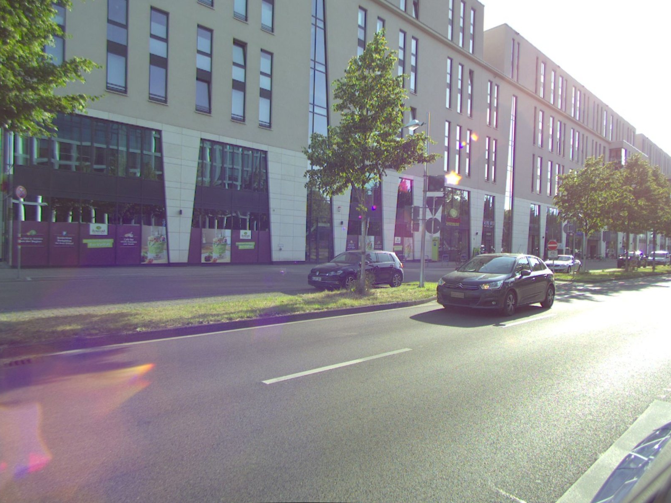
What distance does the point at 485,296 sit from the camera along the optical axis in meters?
10.00

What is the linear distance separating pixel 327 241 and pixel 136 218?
13.7 metres

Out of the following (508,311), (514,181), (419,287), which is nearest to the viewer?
(508,311)

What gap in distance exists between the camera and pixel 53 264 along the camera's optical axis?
1779 centimetres

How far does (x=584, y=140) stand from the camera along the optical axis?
6501 centimetres

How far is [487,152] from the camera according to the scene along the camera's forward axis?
44658mm

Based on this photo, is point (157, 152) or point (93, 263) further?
point (157, 152)

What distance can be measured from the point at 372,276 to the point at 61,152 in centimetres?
1522

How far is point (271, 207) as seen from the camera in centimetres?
2575

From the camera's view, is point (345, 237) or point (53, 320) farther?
point (345, 237)

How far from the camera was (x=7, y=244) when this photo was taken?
690 inches

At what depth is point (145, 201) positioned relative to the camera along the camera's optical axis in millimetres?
20486

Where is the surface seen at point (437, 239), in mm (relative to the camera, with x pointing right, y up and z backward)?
(8985, 1020, -37620)

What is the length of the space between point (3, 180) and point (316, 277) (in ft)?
51.1

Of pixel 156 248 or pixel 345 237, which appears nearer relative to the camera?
pixel 156 248

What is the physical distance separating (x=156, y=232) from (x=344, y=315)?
49.6 ft

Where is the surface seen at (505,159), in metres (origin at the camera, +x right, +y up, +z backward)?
(18.84, 9.90, -47.46)

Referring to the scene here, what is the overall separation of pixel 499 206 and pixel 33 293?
4456 centimetres

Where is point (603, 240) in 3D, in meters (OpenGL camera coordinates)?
(45.22, 1.74, -73.76)

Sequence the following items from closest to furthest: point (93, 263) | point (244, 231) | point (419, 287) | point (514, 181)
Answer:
1. point (419, 287)
2. point (93, 263)
3. point (244, 231)
4. point (514, 181)

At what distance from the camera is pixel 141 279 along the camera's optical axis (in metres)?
15.8

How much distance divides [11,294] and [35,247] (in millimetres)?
7409

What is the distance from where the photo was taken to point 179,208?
2158 centimetres
